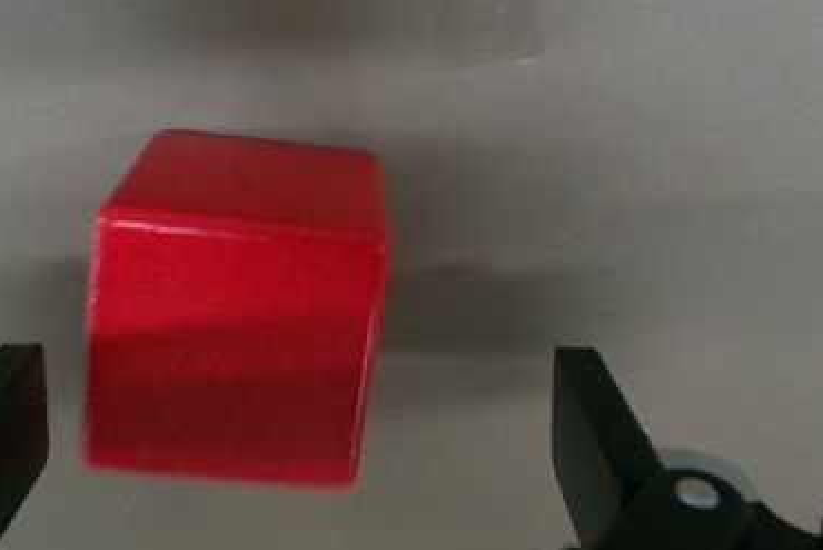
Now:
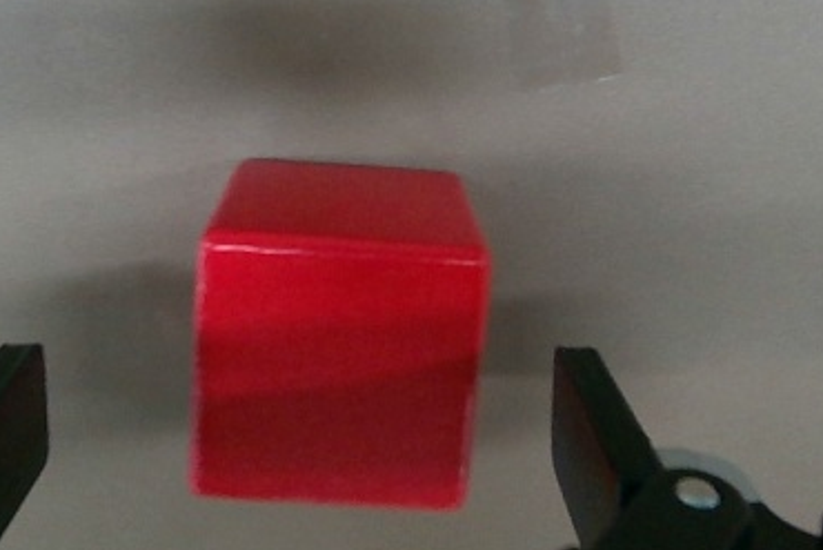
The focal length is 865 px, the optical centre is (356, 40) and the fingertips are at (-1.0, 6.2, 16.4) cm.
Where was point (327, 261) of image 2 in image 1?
[222, 241]
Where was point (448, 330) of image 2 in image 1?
[343, 314]
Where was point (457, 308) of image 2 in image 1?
[353, 292]
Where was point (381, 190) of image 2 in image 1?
[291, 168]
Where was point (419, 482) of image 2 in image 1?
[311, 461]
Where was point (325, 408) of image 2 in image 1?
[218, 387]
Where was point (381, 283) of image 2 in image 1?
[277, 265]
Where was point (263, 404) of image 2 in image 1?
[155, 381]
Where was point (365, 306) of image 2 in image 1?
[261, 287]
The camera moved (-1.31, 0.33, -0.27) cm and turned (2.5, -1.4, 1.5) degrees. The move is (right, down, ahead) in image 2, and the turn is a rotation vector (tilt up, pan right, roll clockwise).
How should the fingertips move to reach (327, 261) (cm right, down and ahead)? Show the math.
Match in image 1: (222, 241)
Lens distortion: small
With the camera's turn undone = (222, 241) rotated by (-2.5, 1.4, -1.5) degrees = (248, 284)
Disparity in x = 248 − 327 = -79 px
Pixels from centre = 248 − 356 = -108 px
Depth = (focal length × move right − pixels from centre × move ahead) / disparity = (865 × (-1.31) − (-108) × (-0.27)) / (-79) = (-1133.15 − 29.16) / (-79) = -1162.31 / (-79) = 14.7 cm
Right of the camera = (x − centre x) × depth / focal length = (327 − 356) × 14.7 / 865 = -0.5 cm
Down from the camera = (y − centre y) × depth / focal length = (261 − 40) × 14.7 / 865 = 3.8 cm
From the fingertips = (right, down, depth) − fingertips = (-0.5, 3.8, 14.7) − (-1.0, 6.2, 16.4) = (0.5, -2.4, -1.7) cm
If I closed now, would that point be between the fingertips? no
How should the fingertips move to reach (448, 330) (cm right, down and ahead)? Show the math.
Match in image 1: (343, 314)
Lens distortion: small
With the camera's turn undone = (343, 314) rotated by (-2.5, 1.4, -1.5) degrees = (372, 356)
Disparity in x = 372 − 448 = -76 px
Pixels from centre = 372 − 356 = 16 px
Depth = (focal length × move right − pixels from centre × move ahead) / disparity = (865 × (-1.31) − 16 × (-0.27)) / (-76) = (-1133.15 − (-4.32)) / (-76) = -1128.83 / (-76) = 14.9 cm
Right of the camera = (x − centre x) × depth / focal length = (448 − 356) × 14.9 / 865 = 1.6 cm
Down from the camera = (y − centre y) × depth / focal length = (330 − 40) × 14.9 / 865 = 5.0 cm
From the fingertips = (right, down, depth) − fingertips = (1.6, 5.0, 14.9) − (-1.0, 6.2, 16.4) = (2.6, -1.2, -1.5) cm
If I closed now, would that point be between the fingertips? maybe
